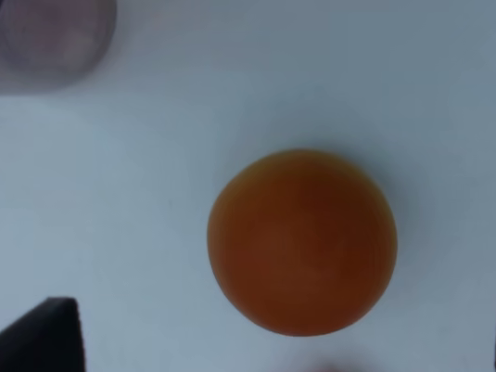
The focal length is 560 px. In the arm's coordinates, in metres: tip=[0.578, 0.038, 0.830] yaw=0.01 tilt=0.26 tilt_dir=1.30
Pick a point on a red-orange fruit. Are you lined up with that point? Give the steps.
Red-orange fruit: pixel (302, 231)
Spot straight below the gripper: (266, 237)
Gap right in the image ≈ 0.012 m
Gap up in the image ≈ 0.002 m
Image right, in the arm's axes = (cos(yaw), sin(yaw)) = (cos(0.01), sin(0.01)) = (1.000, 0.010)
Image up, in the arm's axes = (-sin(yaw), cos(yaw)) = (-0.010, 1.000)
Move = gap right × image right + gap up × image up = 0.012 × (1.000, 0.010) + 0.002 × (-0.010, 1.000) = (0.012, 0.002) m
Goal = tip + move = (0.578, 0.038) + (0.012, 0.002) = (0.590, 0.040) m
Distance to move = √(0.012² + 0.002²) = 0.012 m
Lined up (within 0.02 m)? 0.012 < 0.02, so yes
